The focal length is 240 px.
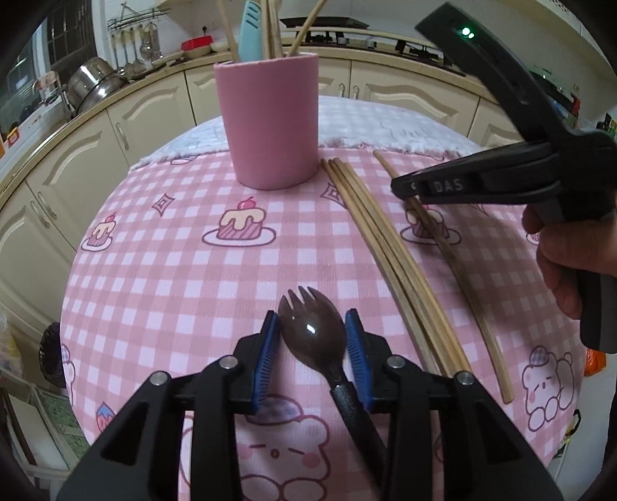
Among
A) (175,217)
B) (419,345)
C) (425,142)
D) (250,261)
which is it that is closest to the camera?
(419,345)

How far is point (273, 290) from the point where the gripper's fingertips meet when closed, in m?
0.029

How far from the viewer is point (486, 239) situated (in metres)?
0.167

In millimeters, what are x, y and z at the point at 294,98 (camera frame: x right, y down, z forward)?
(-11, -113, 140)

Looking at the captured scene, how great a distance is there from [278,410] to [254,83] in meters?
0.194

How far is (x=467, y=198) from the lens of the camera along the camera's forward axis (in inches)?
3.78

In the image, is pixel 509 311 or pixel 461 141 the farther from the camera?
pixel 461 141

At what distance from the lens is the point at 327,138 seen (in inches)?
9.89

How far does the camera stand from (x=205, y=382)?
67 mm

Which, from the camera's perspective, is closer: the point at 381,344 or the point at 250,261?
the point at 381,344

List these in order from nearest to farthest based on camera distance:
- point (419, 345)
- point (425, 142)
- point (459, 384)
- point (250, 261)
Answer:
1. point (459, 384)
2. point (419, 345)
3. point (250, 261)
4. point (425, 142)

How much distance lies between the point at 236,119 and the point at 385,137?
0.195 metres

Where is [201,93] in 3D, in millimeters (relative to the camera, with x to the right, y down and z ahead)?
(-528, -792, 849)

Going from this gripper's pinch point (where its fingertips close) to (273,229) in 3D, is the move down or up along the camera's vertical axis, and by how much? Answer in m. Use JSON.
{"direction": "up", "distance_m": 0.056}

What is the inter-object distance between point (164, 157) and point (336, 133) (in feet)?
0.731

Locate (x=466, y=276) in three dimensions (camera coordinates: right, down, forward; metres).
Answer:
(0.113, 0.014, 0.146)

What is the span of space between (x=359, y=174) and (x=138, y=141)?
3.542 ft

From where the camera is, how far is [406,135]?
0.890ft

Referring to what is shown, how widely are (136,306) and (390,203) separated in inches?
8.42

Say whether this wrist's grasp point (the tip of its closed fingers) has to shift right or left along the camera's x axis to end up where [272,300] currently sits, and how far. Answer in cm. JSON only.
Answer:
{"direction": "left", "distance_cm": 2.2}

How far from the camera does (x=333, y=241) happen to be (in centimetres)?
16.5

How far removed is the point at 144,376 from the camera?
0.338ft

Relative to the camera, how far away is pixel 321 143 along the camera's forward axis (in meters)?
0.246

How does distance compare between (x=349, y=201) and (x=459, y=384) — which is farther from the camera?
(x=349, y=201)

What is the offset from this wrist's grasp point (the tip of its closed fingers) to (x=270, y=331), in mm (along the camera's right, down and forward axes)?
(-19, -1, -24)

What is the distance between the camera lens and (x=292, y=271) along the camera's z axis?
0.150m

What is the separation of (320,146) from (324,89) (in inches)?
24.58
